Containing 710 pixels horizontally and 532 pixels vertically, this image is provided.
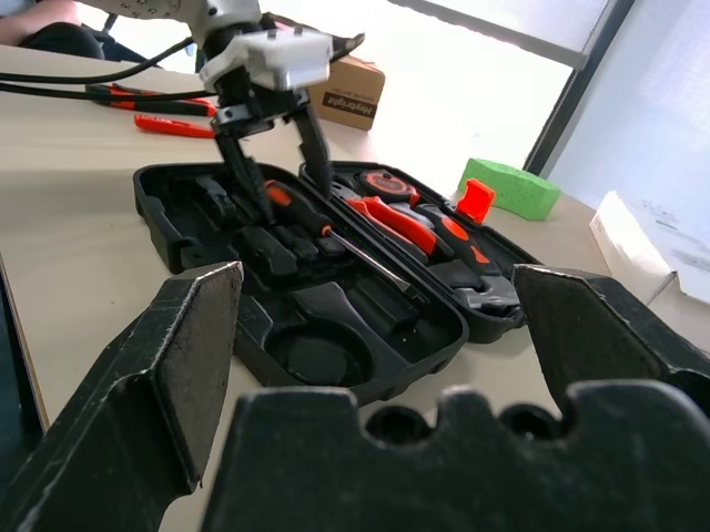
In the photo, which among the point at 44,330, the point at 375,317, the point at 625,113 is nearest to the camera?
the point at 44,330

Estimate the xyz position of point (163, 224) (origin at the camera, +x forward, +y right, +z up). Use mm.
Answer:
(270, -116, 25)

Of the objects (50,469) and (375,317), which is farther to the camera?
(375,317)

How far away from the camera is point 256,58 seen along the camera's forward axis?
24.8 cm

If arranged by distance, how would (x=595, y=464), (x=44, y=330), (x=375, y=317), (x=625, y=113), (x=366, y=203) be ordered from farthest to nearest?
(x=625, y=113), (x=366, y=203), (x=375, y=317), (x=44, y=330), (x=595, y=464)

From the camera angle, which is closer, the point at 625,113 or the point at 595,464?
the point at 595,464

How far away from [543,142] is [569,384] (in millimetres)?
967

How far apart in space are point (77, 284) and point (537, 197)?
516mm

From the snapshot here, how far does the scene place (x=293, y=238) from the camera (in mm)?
309

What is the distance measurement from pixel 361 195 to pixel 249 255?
15.7 cm

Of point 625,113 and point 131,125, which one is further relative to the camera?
point 625,113

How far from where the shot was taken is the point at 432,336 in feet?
0.900

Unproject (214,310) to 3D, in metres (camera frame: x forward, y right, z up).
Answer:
(0.081, -0.025, -0.009)

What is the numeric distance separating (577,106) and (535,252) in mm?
540

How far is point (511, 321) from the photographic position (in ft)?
0.978

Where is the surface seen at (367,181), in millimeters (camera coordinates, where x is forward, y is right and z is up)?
(428, 17, 82)

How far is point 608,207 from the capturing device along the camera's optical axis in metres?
0.574

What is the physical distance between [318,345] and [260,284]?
0.194 feet

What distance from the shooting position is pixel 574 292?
77mm

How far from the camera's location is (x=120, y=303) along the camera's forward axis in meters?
0.242

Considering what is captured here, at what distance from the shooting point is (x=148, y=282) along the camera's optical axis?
0.260 m

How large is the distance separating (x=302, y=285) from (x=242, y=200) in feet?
0.303

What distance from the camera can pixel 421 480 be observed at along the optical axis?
42 mm
